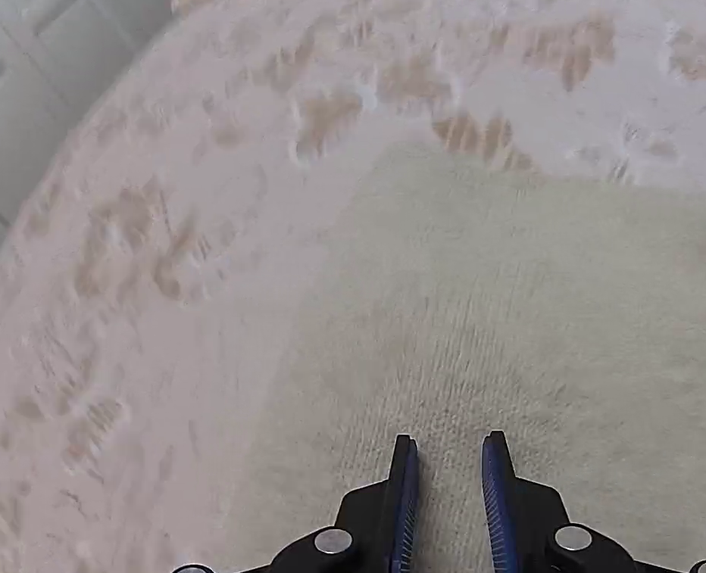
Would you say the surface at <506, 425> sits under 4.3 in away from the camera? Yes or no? no
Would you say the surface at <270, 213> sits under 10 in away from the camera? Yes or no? no
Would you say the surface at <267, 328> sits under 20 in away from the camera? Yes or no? yes
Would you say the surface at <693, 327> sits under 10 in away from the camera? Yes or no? yes
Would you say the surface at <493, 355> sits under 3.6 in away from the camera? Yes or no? no
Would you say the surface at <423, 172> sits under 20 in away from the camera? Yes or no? yes
